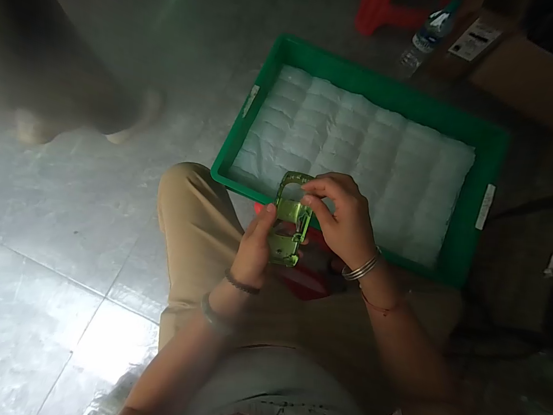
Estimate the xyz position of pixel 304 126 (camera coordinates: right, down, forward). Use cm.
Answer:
(6.5, -18.8, 59.5)

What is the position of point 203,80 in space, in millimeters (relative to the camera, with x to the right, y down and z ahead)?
(-312, -545, 1093)

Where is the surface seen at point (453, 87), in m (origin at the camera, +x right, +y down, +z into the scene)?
(0.745, -0.507, 1.077)

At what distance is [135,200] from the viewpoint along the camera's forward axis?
39.98 inches

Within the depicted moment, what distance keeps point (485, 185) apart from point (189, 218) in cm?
61.1

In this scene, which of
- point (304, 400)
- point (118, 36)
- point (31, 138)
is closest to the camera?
point (304, 400)

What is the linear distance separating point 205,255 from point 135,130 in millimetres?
809

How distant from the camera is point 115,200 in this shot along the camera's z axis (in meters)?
1.00

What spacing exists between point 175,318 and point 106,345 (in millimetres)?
769

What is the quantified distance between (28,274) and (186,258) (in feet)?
3.06

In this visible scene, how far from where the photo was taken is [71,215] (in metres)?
0.99

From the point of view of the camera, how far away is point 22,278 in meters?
0.95

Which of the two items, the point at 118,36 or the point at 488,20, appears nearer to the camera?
the point at 488,20

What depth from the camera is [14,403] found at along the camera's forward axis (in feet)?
2.89

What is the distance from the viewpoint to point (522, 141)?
107.9 centimetres

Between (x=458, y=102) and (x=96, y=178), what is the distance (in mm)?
1511

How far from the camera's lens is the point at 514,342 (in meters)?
0.43

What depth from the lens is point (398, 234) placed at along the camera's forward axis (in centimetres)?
57.3

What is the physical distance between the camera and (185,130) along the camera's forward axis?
1.06 metres

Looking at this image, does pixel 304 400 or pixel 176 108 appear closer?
pixel 304 400

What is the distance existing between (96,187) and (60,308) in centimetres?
46.4

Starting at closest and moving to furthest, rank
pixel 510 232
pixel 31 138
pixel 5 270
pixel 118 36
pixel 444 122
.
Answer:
pixel 510 232, pixel 444 122, pixel 31 138, pixel 5 270, pixel 118 36

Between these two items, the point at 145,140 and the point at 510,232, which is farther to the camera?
the point at 145,140
